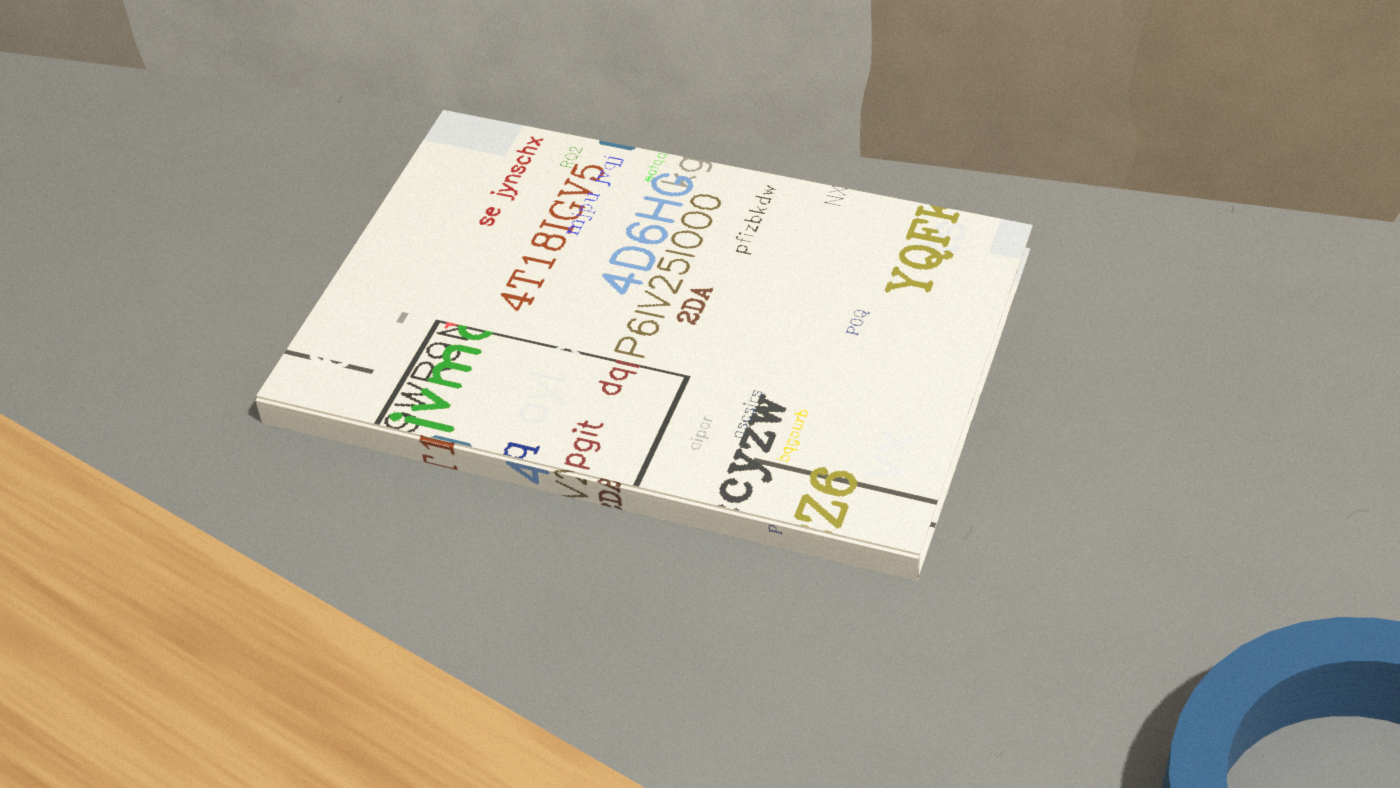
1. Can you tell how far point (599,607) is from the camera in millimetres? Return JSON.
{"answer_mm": 564}
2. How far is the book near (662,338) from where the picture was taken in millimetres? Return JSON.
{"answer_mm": 617}
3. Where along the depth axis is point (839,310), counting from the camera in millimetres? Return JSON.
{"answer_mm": 622}
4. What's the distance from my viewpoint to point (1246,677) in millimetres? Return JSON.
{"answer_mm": 511}
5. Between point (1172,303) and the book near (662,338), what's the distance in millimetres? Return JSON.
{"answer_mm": 156}
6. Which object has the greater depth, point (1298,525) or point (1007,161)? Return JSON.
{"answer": "point (1007,161)"}
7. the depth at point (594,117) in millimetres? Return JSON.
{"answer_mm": 985}
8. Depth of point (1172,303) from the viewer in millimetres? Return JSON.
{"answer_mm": 634}
